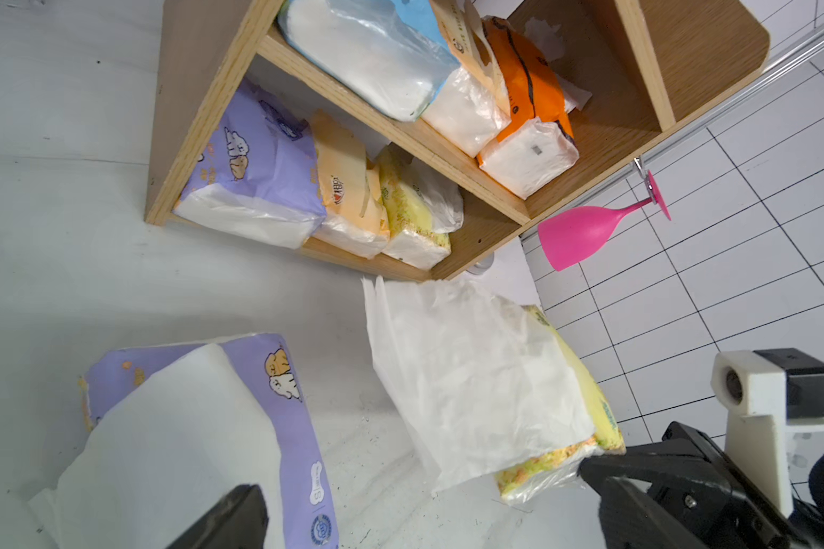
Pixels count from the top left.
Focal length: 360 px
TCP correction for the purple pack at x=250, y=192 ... Left: 13 cm, up: 3 cm.
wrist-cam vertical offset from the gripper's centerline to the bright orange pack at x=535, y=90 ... Up: 9 cm.
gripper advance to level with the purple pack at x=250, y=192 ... 21 cm.
